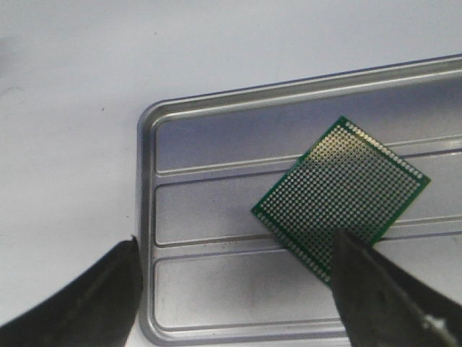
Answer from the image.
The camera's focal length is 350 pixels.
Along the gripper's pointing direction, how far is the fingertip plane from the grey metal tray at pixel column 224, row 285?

2.4 inches from the fingertips.

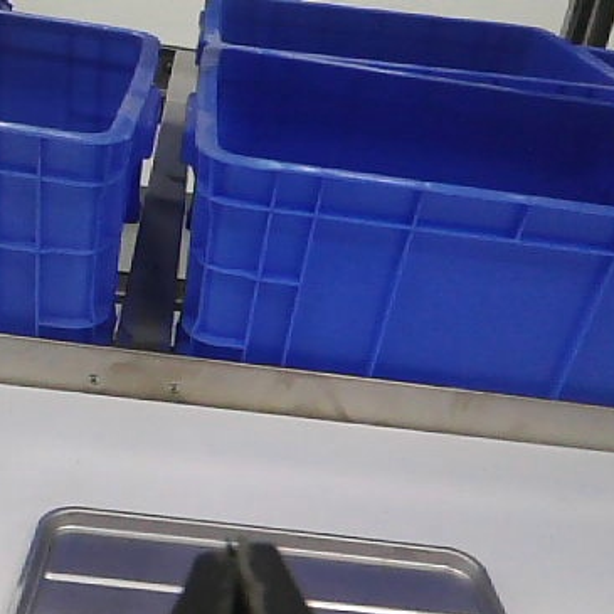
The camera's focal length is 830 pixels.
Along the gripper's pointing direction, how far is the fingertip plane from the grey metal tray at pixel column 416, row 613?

9.9 inches from the fingertips.

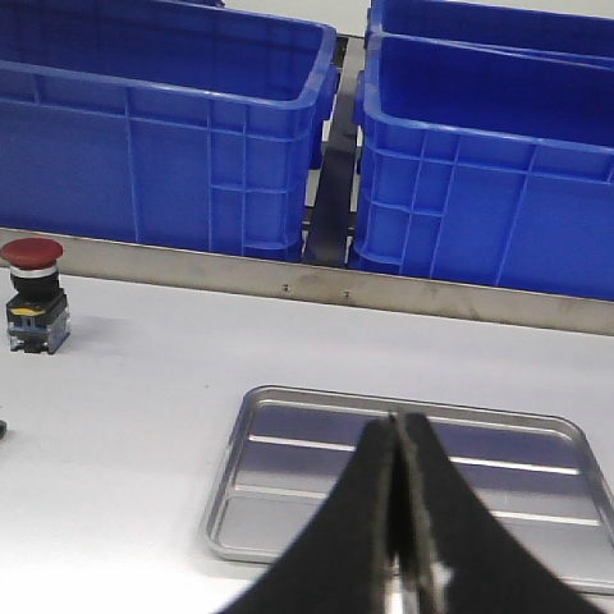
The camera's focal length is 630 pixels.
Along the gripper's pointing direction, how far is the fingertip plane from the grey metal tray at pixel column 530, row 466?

9.8 inches from the fingertips.

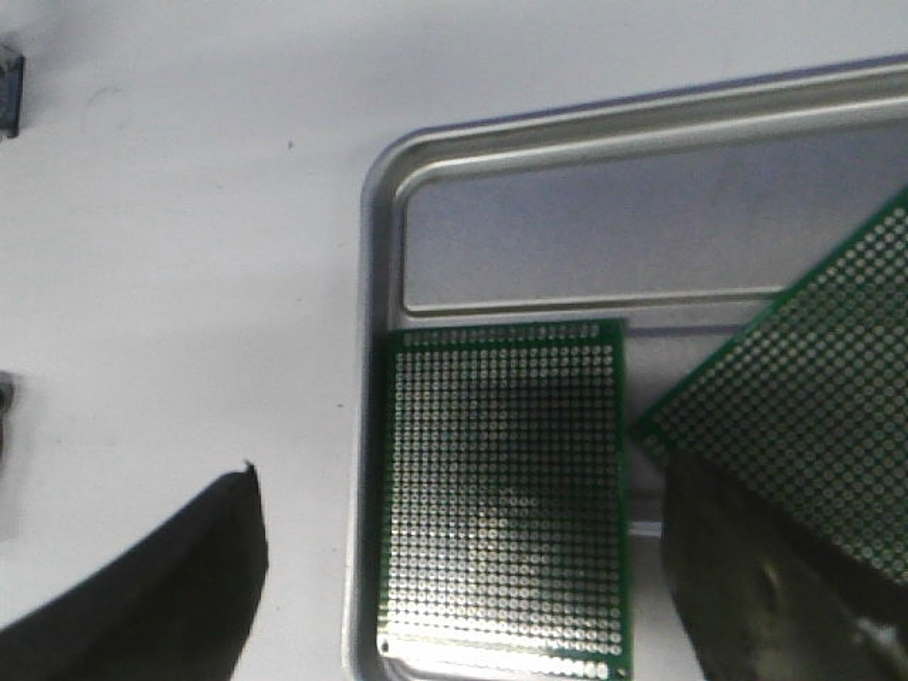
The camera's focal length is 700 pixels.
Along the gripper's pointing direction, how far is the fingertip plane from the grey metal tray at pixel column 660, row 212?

2.8 inches from the fingertips.

